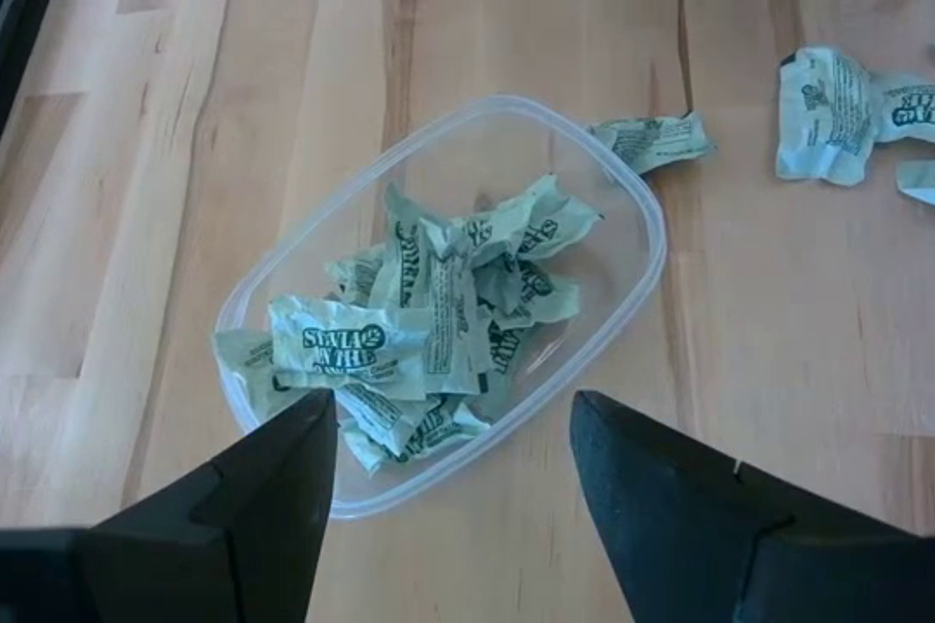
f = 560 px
How much farther forward along the approach axis is the pale green packet at <343, 345> than the fingertips, in millimetres?
about 63mm
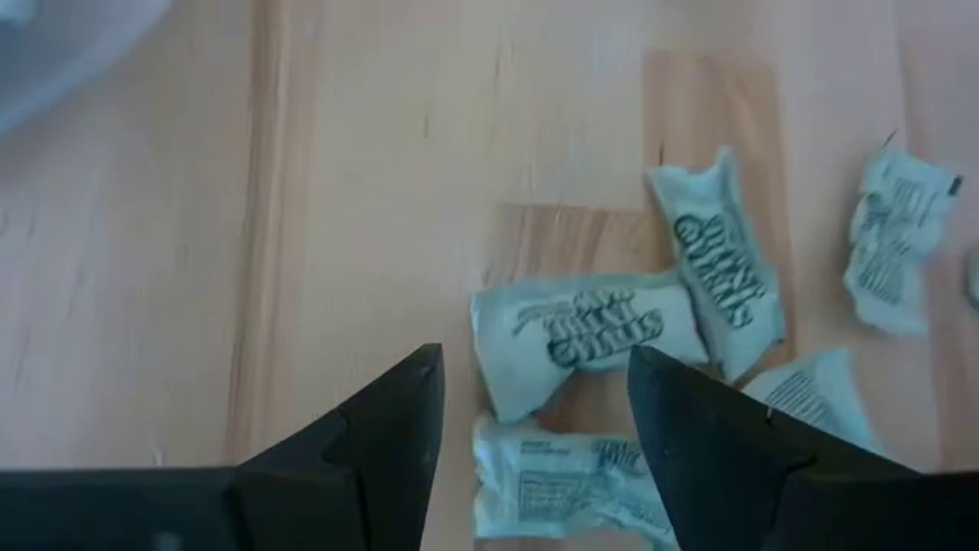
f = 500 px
How much farther forward along the approach axis is the green-white packet at <728, 274> than the fingertips, in millimetres?
about 25mm
